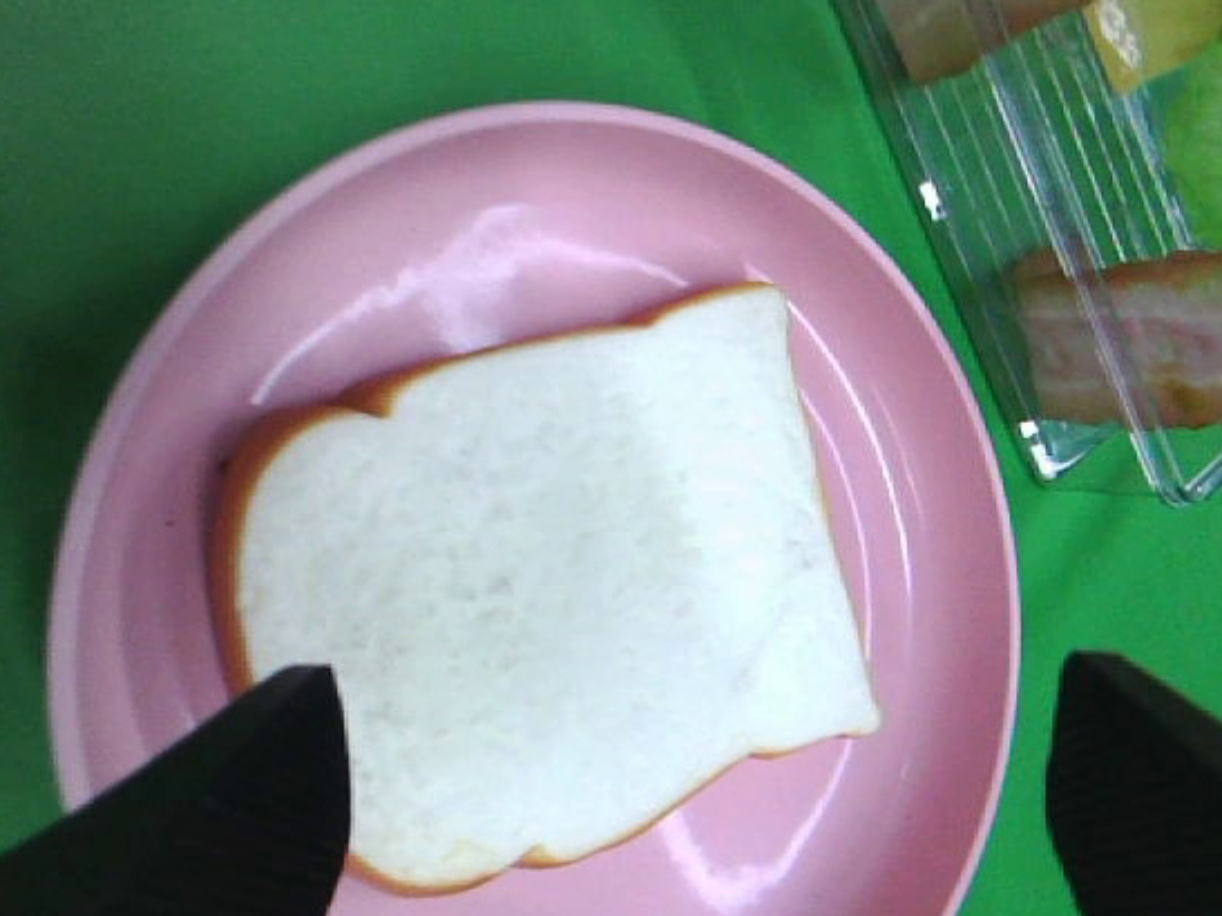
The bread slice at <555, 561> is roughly 5 inches across.
